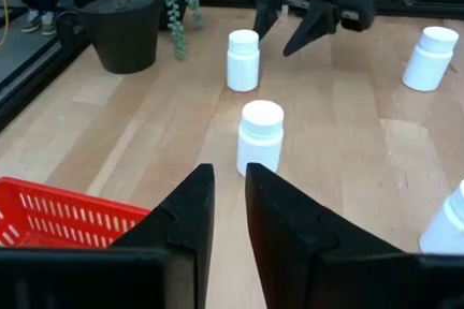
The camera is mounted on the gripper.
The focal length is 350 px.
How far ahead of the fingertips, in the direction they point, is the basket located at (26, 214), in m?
I'd say 0.141 metres.
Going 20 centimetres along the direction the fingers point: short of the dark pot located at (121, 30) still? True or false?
True
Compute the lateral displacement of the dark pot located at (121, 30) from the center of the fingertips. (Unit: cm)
Something like 9.5 centimetres to the left.
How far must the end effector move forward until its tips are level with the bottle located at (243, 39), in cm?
Roughly 31.8 centimetres ahead of the tips.
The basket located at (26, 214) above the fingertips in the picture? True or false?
False.
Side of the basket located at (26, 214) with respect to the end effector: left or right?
Left, I think.
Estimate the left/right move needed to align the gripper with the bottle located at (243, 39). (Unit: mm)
Approximately 53 millimetres to the right.
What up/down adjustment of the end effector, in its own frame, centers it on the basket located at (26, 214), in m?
You'd move 0.113 metres down.
